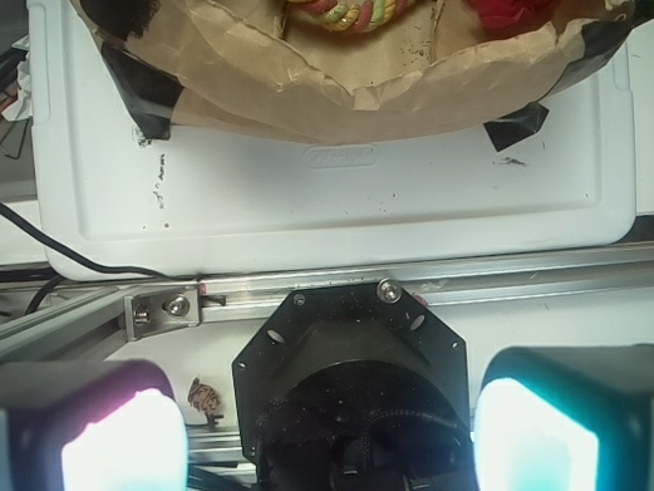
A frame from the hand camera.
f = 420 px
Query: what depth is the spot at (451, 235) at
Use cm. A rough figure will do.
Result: 29
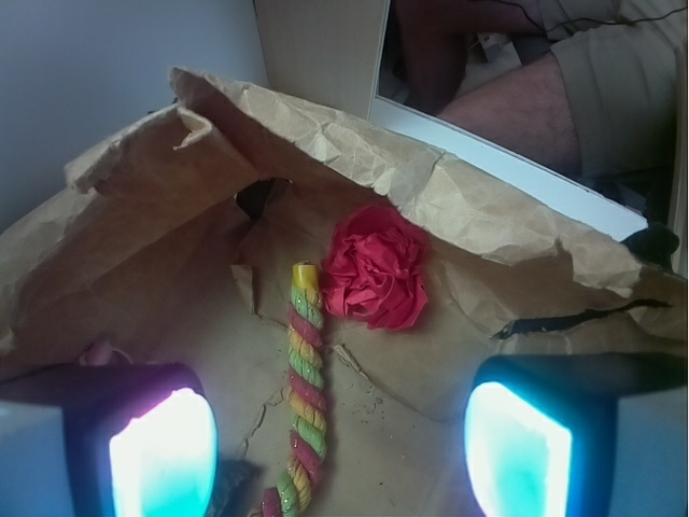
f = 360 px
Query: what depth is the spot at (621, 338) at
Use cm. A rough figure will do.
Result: 11
